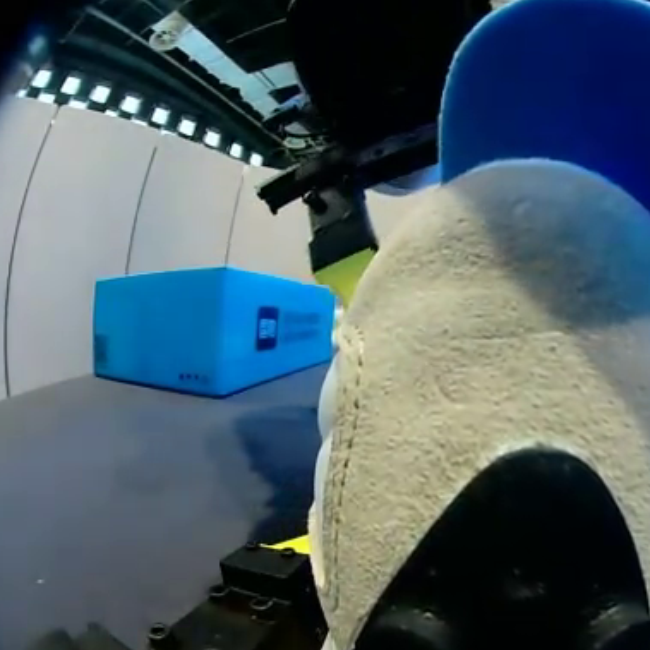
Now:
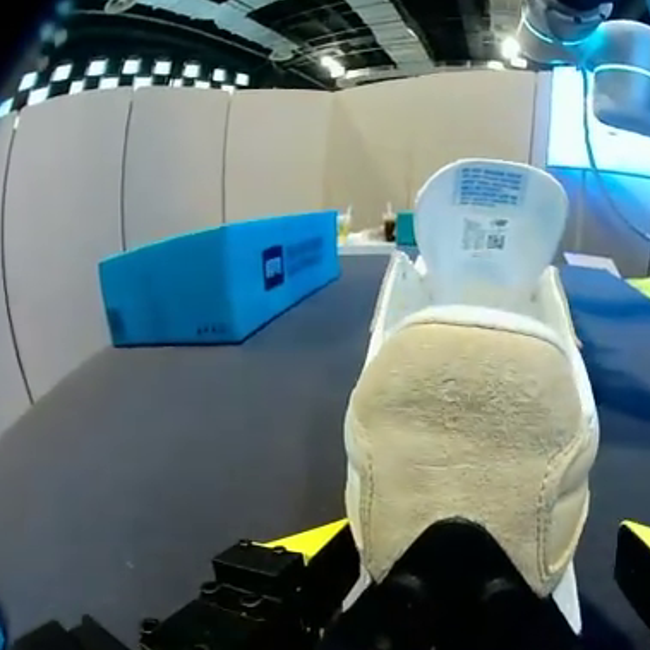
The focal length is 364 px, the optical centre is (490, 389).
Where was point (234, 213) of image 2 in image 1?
hidden
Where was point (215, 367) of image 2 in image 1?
[191, 414]
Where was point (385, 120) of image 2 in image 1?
[386, 219]
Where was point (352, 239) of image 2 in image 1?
hidden
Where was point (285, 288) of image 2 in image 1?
[275, 356]
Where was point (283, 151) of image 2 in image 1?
[287, 236]
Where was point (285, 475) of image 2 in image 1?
[249, 532]
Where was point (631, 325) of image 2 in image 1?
hidden
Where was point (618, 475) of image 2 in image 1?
out of view
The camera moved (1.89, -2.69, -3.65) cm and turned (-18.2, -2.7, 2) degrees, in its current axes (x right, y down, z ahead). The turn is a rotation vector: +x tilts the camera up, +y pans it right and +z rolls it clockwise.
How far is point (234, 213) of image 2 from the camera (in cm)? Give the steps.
Match in image 1: hidden, so can't triangulate
Depth ~ 176.5 cm
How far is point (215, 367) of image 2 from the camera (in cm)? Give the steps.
Match in image 1: (191, 414)
Lens distortion: too large to triangulate
Depth ~ 29.7 cm
